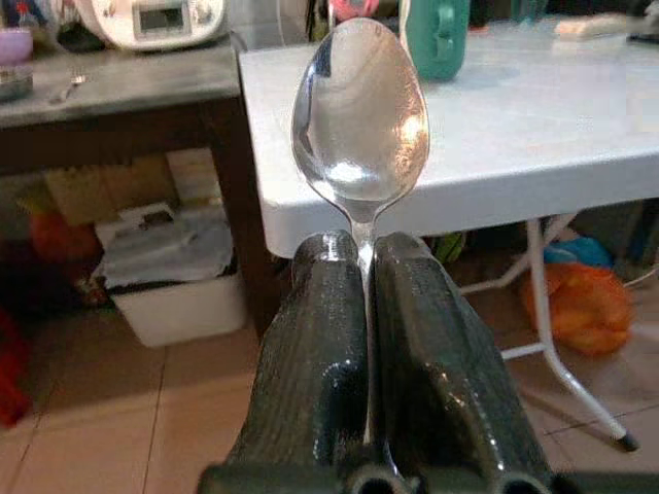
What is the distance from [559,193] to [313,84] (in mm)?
235

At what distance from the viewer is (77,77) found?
762 millimetres

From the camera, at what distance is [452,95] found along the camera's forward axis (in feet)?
1.470

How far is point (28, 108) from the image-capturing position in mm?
592

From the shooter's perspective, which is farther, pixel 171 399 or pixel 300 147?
pixel 171 399

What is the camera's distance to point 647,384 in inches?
36.51

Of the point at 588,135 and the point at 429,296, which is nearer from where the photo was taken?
the point at 429,296

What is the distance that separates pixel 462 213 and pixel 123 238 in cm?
106.0

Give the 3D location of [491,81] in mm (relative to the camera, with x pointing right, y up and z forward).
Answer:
(190, 185, 485)

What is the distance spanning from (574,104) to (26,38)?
3.696 ft

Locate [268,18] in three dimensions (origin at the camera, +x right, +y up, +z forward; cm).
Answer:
(-17.1, 63.8, 119.5)

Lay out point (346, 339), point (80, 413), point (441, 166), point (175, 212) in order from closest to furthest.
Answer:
point (346, 339) → point (441, 166) → point (80, 413) → point (175, 212)

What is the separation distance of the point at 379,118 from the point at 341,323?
2.84 inches

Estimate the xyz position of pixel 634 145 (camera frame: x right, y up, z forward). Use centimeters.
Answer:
(22.0, 6.8, 29.9)

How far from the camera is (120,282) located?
1.006 meters

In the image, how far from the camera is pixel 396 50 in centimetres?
12.0

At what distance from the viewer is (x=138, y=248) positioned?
42.13 inches

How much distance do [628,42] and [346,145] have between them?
75.3 cm

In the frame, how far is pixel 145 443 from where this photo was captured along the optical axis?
0.917 metres

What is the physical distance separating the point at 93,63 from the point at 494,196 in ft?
3.073

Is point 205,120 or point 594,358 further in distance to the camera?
point 594,358

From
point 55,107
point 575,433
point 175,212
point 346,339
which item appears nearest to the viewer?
point 346,339

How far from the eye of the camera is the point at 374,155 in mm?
116
